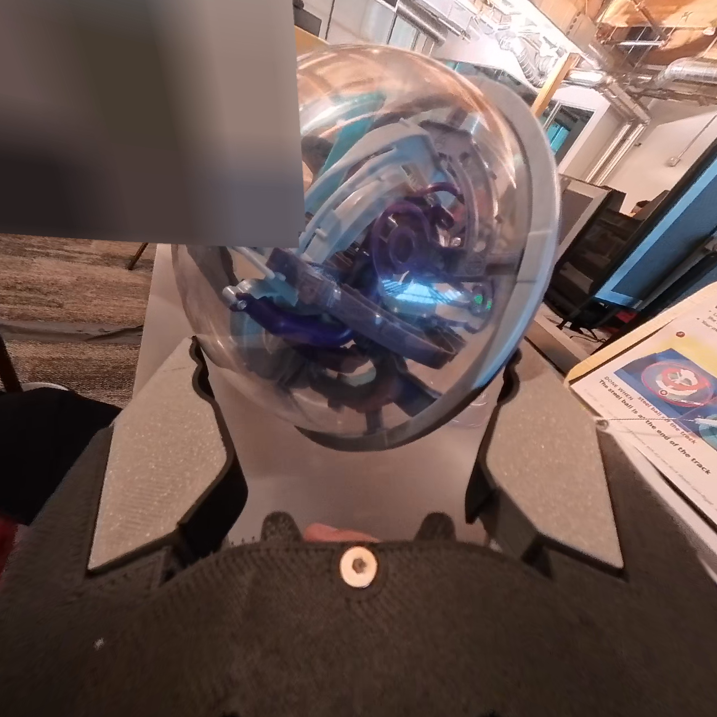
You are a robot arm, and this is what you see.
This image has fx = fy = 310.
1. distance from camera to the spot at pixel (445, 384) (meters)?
0.095 m.
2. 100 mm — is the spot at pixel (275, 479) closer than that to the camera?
No
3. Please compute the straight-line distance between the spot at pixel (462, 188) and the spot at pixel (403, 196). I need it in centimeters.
Just about 1.8 cm.
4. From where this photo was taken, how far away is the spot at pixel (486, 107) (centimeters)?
Its depth is about 9.3 cm.
